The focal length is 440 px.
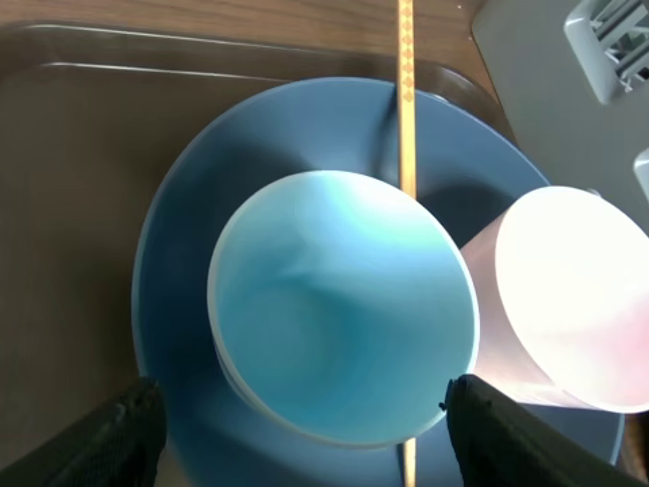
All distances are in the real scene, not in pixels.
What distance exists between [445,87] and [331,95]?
0.114 m

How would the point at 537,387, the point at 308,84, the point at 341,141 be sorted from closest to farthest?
the point at 537,387
the point at 308,84
the point at 341,141

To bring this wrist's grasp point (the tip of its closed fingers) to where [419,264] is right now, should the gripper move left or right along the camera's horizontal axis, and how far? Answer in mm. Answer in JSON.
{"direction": "right", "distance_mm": 36}

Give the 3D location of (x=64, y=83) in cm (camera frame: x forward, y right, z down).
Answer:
(21.1, -13.0, -8.0)

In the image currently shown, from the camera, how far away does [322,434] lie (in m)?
0.105

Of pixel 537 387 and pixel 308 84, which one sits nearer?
pixel 537 387

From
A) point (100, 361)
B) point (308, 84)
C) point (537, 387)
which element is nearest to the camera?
point (537, 387)

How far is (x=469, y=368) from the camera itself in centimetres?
12.1

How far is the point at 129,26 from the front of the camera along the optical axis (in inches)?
8.80

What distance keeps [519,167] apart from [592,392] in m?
0.119

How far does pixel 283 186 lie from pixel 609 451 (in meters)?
0.158

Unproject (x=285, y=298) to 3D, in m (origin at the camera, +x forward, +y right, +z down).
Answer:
(0.197, -0.018, 0.025)

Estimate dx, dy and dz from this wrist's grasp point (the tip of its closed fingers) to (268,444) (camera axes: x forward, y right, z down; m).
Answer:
(0.079, -0.017, 0.047)

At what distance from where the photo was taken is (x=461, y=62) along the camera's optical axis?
319mm

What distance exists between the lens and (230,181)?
0.188 metres

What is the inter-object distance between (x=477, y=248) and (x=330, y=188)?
57mm

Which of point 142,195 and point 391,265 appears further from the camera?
point 142,195

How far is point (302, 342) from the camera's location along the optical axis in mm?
194

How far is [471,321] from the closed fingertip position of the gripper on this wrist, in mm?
58

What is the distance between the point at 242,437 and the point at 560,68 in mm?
271

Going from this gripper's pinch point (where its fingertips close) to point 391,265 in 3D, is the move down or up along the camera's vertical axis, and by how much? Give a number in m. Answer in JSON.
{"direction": "up", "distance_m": 0.026}

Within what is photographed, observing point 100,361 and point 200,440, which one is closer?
point 200,440

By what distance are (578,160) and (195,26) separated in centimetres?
23.7

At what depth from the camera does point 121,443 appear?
7.5 centimetres

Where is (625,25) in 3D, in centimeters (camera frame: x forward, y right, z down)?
(24.1, 16.1, -11.7)

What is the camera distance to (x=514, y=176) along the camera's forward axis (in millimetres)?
223

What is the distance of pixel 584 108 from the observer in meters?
0.256
